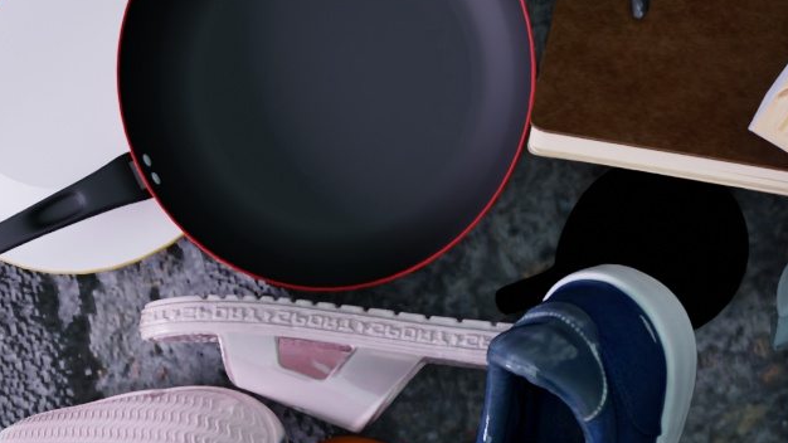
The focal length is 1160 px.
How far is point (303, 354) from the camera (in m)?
0.576
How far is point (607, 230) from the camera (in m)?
0.544
